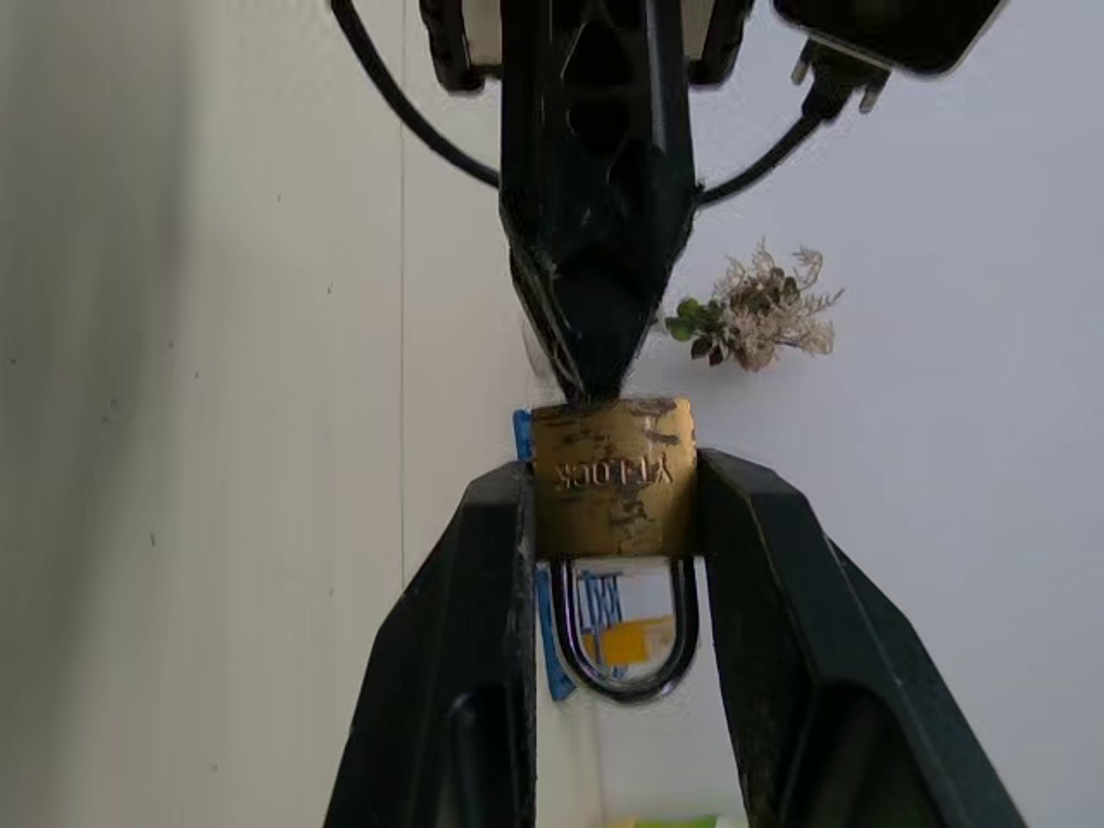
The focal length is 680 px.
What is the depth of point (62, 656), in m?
0.158
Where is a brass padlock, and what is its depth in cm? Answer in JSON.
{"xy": [614, 464], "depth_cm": 9.6}
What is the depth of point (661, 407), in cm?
9.9
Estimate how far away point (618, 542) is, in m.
0.093
